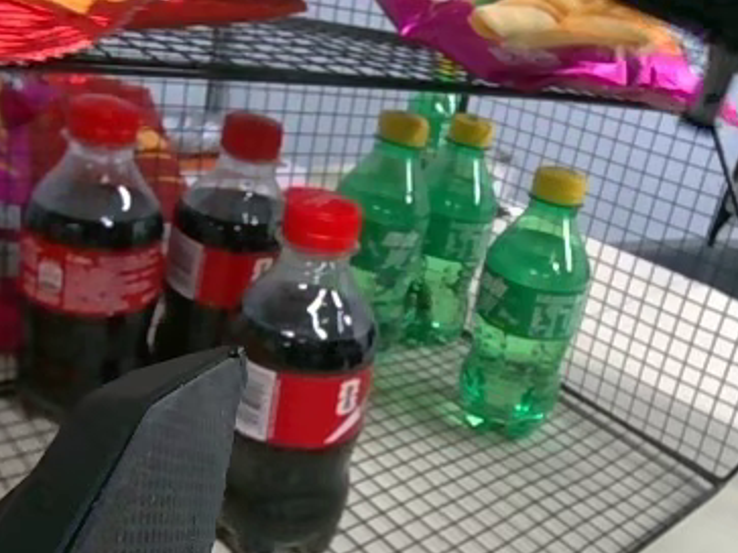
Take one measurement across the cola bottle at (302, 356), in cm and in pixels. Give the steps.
Physical size: about 15.1 cm
Edges: (287, 550), (316, 190)
Apparent size = sqrt((316 - 287)^2 + (550 - 190)^2) = 361 px
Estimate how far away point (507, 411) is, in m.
0.463
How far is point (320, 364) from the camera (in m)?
0.301
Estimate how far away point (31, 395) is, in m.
0.369
